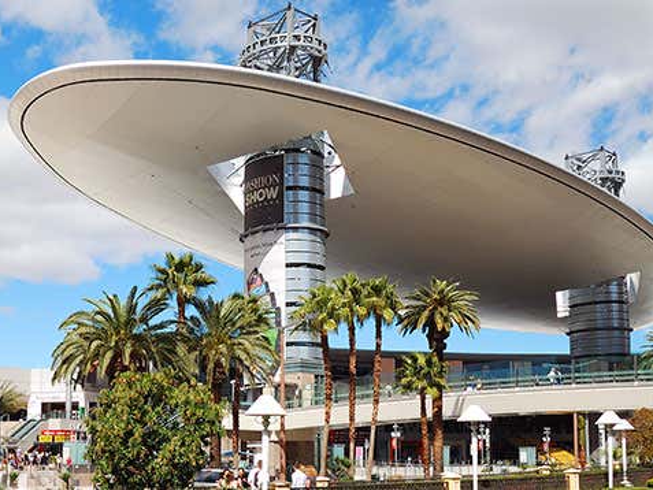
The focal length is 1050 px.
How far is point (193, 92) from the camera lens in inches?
2683

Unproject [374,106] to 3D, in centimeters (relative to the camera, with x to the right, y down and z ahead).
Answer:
(308, -894, 6756)

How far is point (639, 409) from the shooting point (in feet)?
187

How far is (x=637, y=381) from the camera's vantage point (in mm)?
59993

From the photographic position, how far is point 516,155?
72.4 metres

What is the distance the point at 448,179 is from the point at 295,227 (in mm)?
11846

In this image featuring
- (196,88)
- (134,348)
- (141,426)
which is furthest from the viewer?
(196,88)

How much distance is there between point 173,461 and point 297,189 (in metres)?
44.1

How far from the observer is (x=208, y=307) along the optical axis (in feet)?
174

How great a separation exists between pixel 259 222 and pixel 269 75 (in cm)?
1406

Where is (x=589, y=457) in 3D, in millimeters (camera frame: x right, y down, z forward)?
(15727, 12750, 63420)

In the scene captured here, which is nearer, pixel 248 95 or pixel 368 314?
pixel 368 314

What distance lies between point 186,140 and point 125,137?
15.3 feet

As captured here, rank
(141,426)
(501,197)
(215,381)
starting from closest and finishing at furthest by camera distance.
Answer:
(141,426) < (215,381) < (501,197)

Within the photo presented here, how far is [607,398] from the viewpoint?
6033 cm

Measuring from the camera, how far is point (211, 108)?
70.1 m

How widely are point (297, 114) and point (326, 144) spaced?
24.7 feet

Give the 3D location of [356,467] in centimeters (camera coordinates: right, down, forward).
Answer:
(200, 1478, 6970)

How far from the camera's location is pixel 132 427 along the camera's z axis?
108 ft

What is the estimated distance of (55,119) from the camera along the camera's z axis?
246 ft

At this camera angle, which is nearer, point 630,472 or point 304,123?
point 630,472

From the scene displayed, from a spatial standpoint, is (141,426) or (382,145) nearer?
(141,426)

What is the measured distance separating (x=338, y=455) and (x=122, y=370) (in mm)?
36806
